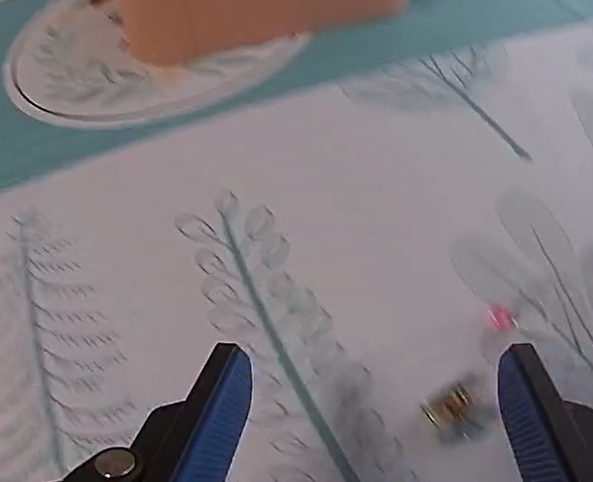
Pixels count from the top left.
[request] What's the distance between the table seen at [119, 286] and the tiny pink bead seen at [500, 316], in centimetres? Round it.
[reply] That's roughly 14 centimetres.
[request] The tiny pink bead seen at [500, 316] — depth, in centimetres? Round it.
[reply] 18 centimetres or so.
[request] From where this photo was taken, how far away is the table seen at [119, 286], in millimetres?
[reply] The table seen at [119, 286] sits about 199 millimetres away.
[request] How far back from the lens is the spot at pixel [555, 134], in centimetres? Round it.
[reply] 23 centimetres.
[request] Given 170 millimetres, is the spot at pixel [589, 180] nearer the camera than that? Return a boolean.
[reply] false
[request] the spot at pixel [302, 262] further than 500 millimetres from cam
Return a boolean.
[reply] false
